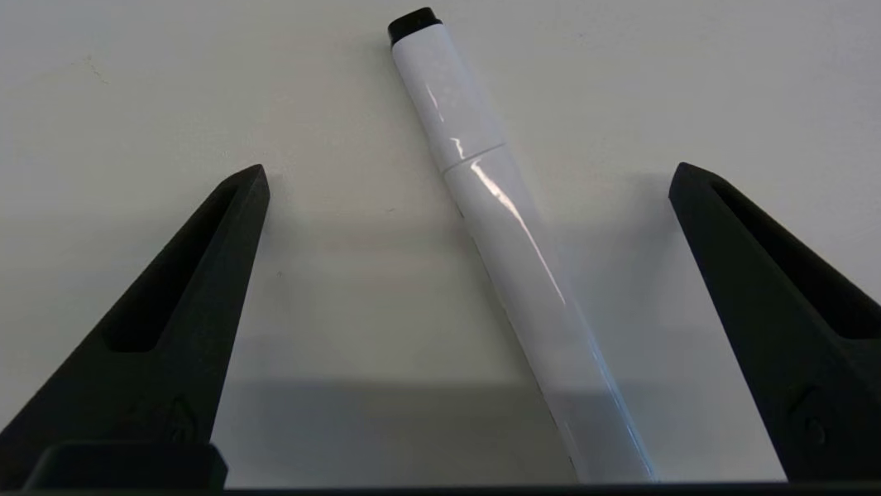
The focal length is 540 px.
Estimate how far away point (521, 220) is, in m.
0.12
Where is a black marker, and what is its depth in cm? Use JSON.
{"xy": [510, 230], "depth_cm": 11.8}
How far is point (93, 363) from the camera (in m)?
0.07
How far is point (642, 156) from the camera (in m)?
0.13
